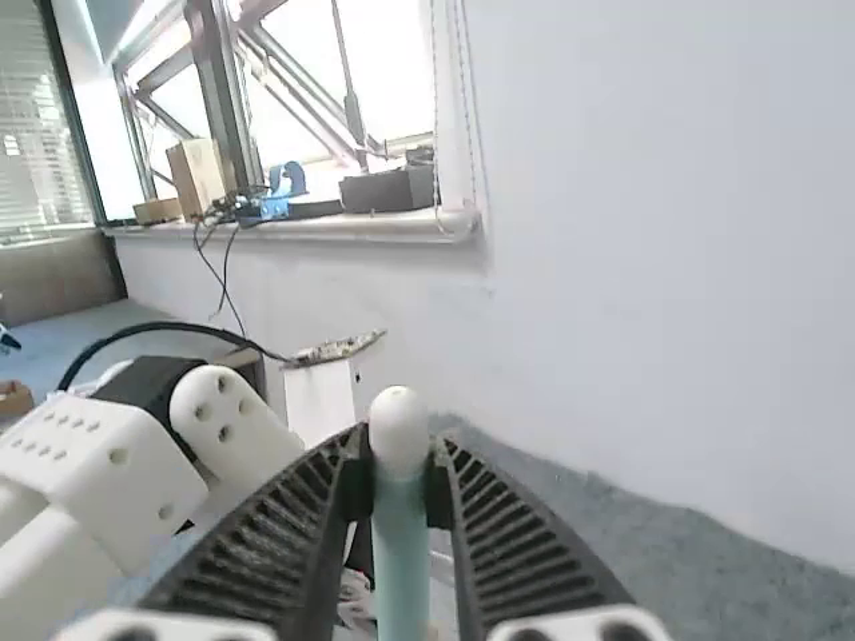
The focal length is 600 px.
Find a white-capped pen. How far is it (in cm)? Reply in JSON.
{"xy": [397, 536], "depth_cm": 12.5}
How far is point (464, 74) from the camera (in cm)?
64.7
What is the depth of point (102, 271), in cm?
242.5
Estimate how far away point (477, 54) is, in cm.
62.6
